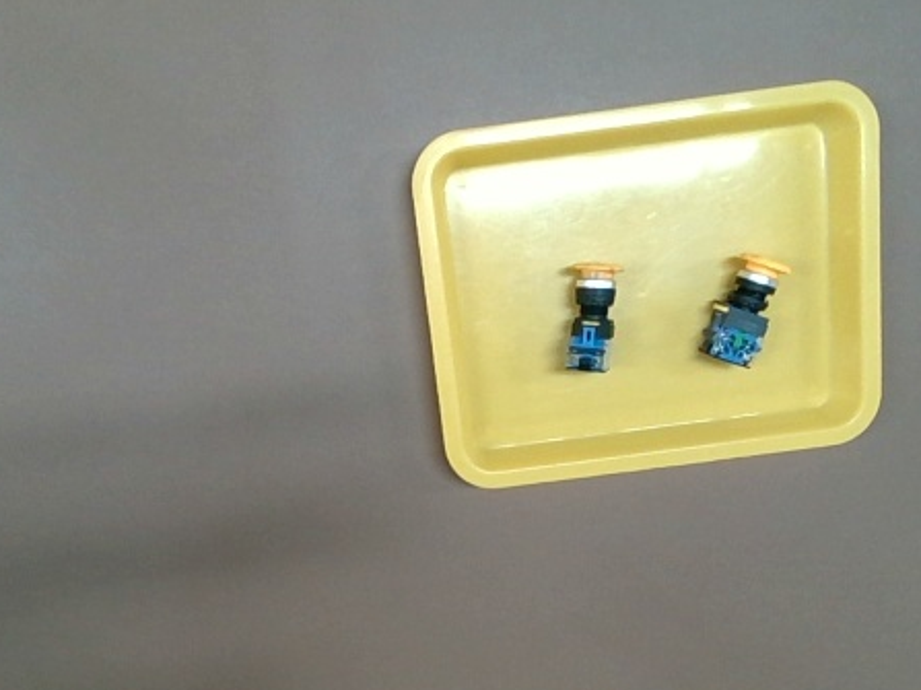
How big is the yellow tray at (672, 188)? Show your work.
Physical size ≈ 33.2 cm
Edge pixels: (430, 314), (877, 257)
Size in pixels = √((877 - 430)² + (314 - 257)²) = 451 px
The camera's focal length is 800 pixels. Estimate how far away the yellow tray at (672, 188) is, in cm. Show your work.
Distance = focal length × physical size / size in pixels = 800 × 33.2 / 451 = 58.9 cm
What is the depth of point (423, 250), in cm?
58.2
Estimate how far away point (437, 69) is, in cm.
57.3
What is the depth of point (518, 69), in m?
0.572
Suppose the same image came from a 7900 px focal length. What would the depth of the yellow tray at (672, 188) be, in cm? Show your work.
Distance = focal length × physical size / size in pixels = 7900 × 33.2 / 451 = 581.6 cm
